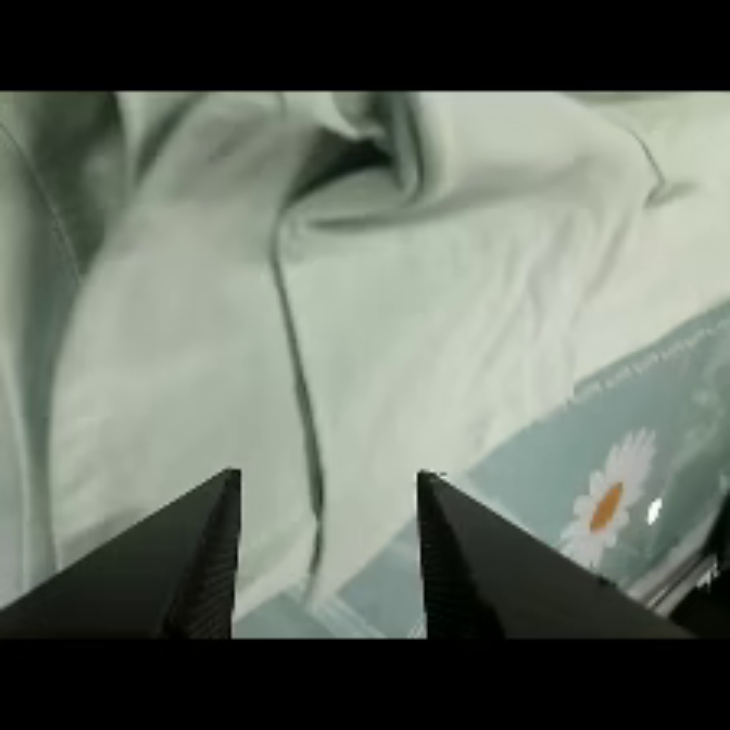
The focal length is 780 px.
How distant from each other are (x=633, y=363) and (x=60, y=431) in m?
0.344

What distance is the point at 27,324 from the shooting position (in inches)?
7.07

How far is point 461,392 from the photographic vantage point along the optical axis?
0.324 meters

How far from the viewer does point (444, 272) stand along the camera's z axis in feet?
0.925

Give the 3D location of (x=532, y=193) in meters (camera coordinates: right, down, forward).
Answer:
(0.074, -0.071, 0.300)

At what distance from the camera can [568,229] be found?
0.330 m

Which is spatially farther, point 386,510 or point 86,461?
point 386,510

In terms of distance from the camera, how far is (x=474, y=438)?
0.348 meters

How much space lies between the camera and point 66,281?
0.598 ft

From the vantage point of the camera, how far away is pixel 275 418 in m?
0.251

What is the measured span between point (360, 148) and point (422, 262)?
0.054 meters

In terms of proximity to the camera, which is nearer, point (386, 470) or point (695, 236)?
point (386, 470)

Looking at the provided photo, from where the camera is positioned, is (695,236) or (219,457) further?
(695,236)

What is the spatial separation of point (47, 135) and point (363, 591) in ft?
0.758

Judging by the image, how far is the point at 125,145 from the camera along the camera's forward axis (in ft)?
0.587

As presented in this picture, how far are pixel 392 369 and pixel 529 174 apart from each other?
9.0cm

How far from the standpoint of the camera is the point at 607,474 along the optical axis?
0.489m

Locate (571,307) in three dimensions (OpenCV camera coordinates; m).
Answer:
(0.107, -0.032, 0.362)

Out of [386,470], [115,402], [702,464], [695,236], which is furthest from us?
[702,464]

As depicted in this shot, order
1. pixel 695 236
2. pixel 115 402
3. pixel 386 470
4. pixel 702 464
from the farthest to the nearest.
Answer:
pixel 702 464
pixel 695 236
pixel 386 470
pixel 115 402

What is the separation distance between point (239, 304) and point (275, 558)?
10.4cm

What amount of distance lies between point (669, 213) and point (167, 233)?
292 mm

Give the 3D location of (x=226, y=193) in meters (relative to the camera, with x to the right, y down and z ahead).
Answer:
(-0.029, -0.048, 0.202)
